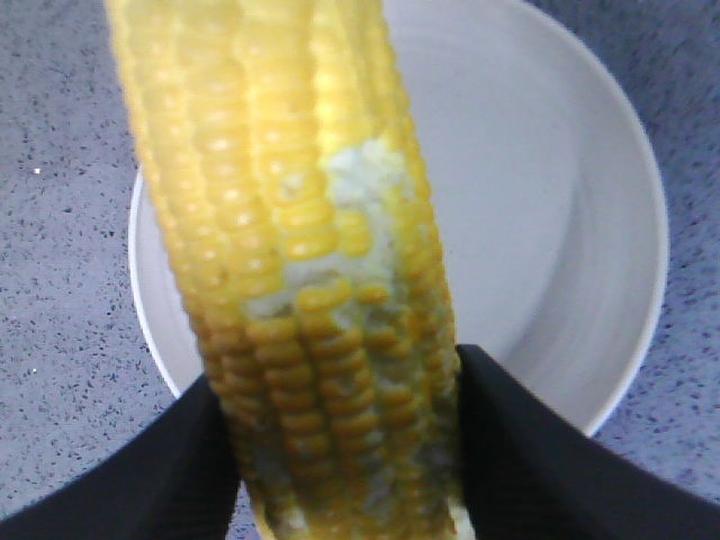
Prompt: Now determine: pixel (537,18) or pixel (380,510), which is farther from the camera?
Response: Pixel (537,18).

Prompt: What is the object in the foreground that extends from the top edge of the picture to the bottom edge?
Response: An ear of corn

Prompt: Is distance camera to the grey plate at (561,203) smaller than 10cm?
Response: No.

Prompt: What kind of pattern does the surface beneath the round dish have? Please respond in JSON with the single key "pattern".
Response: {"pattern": "speckled"}

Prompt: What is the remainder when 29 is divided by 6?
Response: The remainder is 5.

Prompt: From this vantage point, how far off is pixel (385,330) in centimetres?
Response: 8.5cm.

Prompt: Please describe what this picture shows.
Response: A yellow ear of corn is held between dark gripper fingers above a round, pale dish resting on a speckled grey surface.

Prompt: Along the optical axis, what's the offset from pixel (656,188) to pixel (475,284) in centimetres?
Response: 3.4cm.

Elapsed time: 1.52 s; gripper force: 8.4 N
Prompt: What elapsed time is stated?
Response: The stated elapsed time is 1.52 s.

